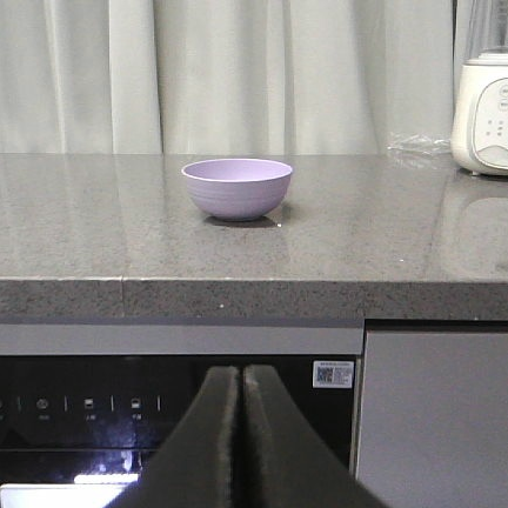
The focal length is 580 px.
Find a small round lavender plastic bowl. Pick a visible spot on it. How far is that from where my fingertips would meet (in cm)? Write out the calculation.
Where the fingertips would meet: at (242, 409), depth ≈ 12.0 cm
Small round lavender plastic bowl: at (232, 188), depth ≈ 64.6 cm
Forward = object depth - fingertip depth = 64.6 - 12.0 = 52.6 cm
Right of the fingertips ≈ -1.1 cm
Down from the fingertips ≈ -11.4 cm
Distance = sqrt(forward^2 + right^2 + down^2) = sqrt(52.6^2 + (-1.1)^2 + (-11.4)^2) = 53.8 cm
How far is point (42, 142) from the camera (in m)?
1.15
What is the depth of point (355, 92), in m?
1.09
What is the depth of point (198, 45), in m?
1.09
